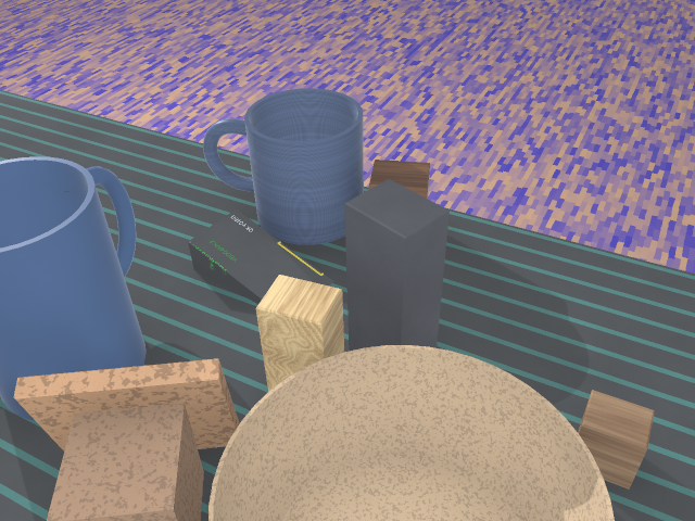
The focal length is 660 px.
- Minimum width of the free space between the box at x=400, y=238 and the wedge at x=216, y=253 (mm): 47
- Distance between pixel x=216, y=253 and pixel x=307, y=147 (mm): 88
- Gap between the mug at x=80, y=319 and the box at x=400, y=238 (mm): 115
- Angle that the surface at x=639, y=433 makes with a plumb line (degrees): 90
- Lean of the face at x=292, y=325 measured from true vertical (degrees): 0
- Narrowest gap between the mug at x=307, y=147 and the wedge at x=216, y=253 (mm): 12
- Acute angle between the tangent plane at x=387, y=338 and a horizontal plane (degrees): 90
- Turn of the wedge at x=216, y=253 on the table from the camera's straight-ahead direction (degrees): 52
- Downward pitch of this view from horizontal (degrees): 40
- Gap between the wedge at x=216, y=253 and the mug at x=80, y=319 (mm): 34
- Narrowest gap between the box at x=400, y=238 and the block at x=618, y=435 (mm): 80
